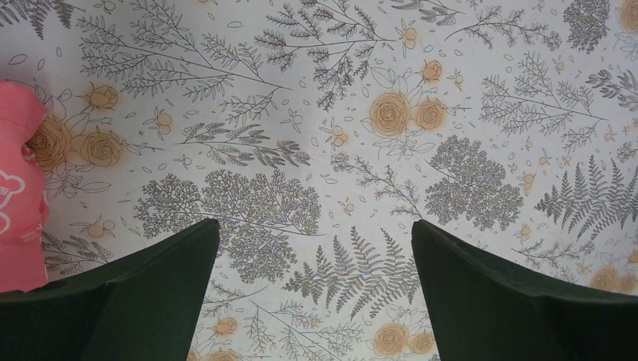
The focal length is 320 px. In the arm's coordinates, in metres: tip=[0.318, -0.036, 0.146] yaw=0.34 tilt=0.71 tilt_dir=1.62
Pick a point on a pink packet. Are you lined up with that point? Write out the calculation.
Pink packet: pixel (22, 110)
Going straight down, the gripper lands at: (279, 175)
Gap right in the image ~ -0.158 m
Gap up in the image ~ 0.053 m
Image right, in the arm's axes = (cos(yaw), sin(yaw)) = (cos(0.34), sin(0.34)) = (0.943, 0.333)
Image up, in the arm's axes = (-sin(yaw), cos(yaw)) = (-0.333, 0.943)
Move = gap right * image right + gap up * image up = -0.158 * (0.943, 0.333) + 0.053 * (-0.333, 0.943) = (-0.167, -0.003) m
Goal = tip + move = (0.318, -0.036) + (-0.167, -0.003) = (0.151, -0.039) m
Length of the move = sqrt((-0.167)**2 + (-0.003)**2) = 0.167 m
Lined up (within 0.02 m)? 0.167 >= 0.02, so no
